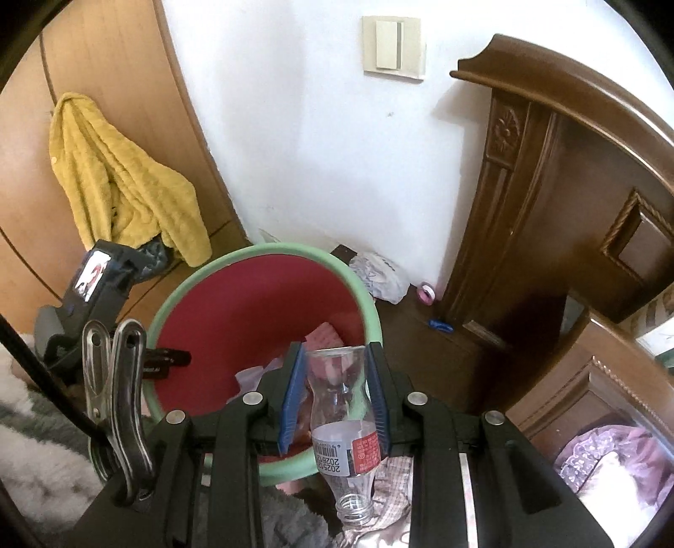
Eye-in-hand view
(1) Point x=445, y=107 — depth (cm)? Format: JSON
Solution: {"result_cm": 23.7}
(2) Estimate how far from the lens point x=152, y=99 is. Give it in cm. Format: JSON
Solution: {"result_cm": 52.3}
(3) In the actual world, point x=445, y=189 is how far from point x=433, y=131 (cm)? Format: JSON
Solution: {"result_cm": 8.4}
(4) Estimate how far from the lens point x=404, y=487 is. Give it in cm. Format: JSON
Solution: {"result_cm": 29.1}
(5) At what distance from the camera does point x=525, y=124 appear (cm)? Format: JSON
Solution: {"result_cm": 16.1}
